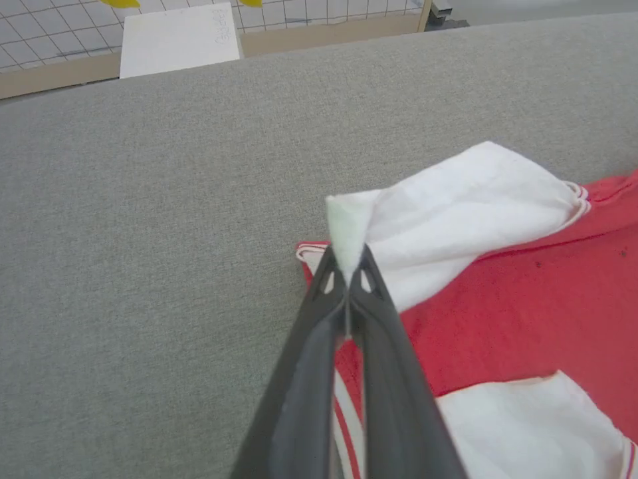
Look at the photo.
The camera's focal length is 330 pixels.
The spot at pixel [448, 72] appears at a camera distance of 28 centimeters.
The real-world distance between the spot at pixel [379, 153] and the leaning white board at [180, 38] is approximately 59 centimeters.
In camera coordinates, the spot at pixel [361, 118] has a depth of 25 centimeters.
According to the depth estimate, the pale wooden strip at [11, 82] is 71 centimeters from the camera.
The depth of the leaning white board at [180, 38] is 62 centimeters.
